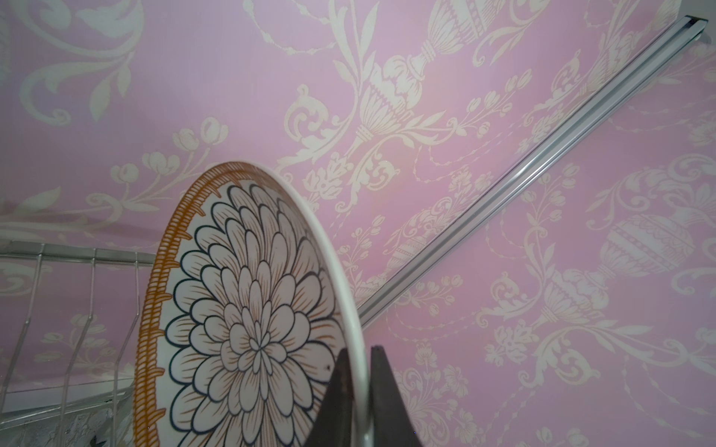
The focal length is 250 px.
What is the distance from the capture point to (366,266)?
1.637 ft

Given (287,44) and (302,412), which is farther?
(287,44)

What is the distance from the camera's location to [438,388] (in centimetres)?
48.7

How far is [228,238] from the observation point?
7.19 inches

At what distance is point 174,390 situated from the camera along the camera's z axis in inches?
7.09

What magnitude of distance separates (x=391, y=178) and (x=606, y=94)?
0.400 metres

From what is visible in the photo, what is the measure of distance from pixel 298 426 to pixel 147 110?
0.239 metres

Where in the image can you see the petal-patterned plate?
(248, 309)

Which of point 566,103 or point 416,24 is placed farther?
point 566,103

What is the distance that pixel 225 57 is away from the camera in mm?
199

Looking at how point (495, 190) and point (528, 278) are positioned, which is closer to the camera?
point (528, 278)

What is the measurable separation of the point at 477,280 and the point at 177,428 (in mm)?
483

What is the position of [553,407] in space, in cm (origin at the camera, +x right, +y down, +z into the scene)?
(29.7, 27.2, 38.3)

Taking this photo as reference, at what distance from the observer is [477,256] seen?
0.509 metres

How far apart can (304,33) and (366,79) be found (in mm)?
72

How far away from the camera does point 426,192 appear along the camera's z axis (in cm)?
42.1

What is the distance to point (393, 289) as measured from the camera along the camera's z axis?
573mm

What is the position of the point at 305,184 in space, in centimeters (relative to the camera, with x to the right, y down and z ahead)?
(-6.6, -3.8, 30.9)
